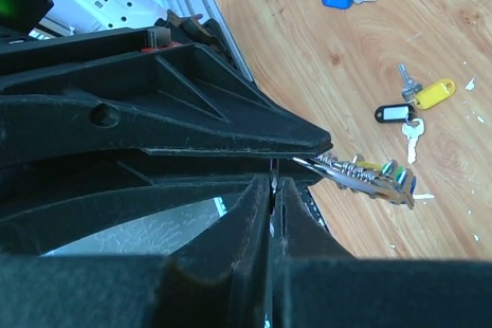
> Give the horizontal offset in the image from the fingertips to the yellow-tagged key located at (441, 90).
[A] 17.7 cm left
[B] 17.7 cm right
B
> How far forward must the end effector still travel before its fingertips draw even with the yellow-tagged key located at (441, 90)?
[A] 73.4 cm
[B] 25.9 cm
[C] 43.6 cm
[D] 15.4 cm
B
